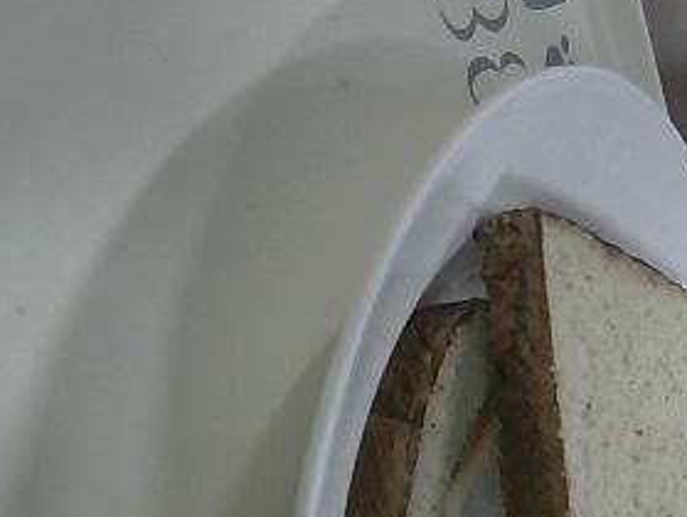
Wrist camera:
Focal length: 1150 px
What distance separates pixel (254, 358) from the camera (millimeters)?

Roughly 222 mm from the viewpoint.

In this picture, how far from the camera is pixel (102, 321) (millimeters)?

Its depth is about 194 mm.

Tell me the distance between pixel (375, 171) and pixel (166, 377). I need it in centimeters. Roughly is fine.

My estimate is 7 cm.

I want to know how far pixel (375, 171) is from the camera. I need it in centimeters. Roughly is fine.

I'd say 25 cm.

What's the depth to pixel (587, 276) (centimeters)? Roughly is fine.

Its depth is about 24 cm.

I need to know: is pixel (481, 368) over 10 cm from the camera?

yes

